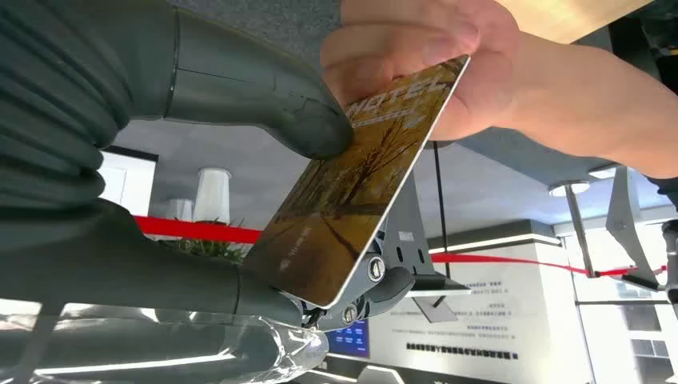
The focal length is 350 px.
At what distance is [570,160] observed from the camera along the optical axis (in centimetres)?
279.9

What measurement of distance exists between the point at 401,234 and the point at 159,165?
217.8 centimetres

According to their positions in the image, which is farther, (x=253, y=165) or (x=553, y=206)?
(x=553, y=206)

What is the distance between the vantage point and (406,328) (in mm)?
5365

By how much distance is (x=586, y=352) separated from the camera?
4524mm

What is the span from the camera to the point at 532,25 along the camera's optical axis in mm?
406

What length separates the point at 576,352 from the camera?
14.291 ft

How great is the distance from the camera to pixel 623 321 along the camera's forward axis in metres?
4.404

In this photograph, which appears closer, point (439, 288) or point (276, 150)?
point (439, 288)

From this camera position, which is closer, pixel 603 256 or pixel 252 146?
pixel 252 146

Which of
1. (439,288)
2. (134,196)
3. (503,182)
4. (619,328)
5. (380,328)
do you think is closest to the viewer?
(439,288)

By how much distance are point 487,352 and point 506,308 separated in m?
0.636

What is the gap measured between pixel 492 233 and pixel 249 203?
346.3 centimetres

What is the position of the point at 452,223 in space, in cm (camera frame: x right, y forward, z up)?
(157.8, 473.2, -37.5)

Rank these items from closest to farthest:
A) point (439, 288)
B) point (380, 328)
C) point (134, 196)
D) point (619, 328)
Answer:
point (439, 288) → point (134, 196) → point (619, 328) → point (380, 328)

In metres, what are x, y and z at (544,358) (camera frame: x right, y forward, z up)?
(2.454, 4.047, -1.920)

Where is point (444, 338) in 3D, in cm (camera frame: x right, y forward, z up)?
(153.6, 493.3, -203.9)

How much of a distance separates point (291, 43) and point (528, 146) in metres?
1.933

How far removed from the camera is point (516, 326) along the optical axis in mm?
4338

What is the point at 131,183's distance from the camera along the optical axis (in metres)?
2.325

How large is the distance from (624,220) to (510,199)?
3.687 ft

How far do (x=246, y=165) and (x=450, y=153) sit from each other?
154.5cm

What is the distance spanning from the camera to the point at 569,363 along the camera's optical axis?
415.9 cm
